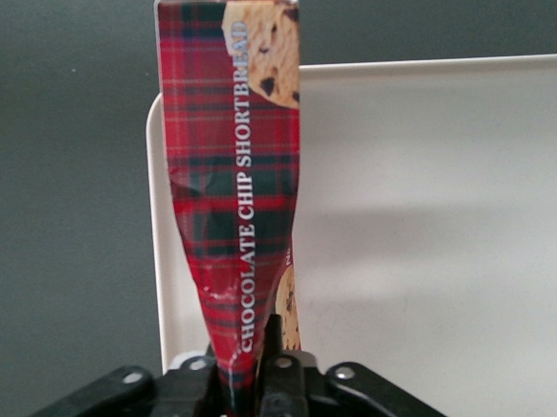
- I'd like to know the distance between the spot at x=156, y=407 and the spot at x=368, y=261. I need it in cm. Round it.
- Best guess: 16 cm.
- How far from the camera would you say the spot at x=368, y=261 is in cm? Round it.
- 22 cm from the camera.
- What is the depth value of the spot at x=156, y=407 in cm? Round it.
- 9 cm or so.
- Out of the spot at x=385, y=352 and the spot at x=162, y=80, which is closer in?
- The spot at x=162, y=80, it seems.
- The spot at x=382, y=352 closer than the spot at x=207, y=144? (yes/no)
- no
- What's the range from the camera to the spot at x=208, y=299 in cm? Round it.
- 10 cm.
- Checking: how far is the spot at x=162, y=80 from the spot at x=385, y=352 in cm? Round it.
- They're about 20 cm apart.
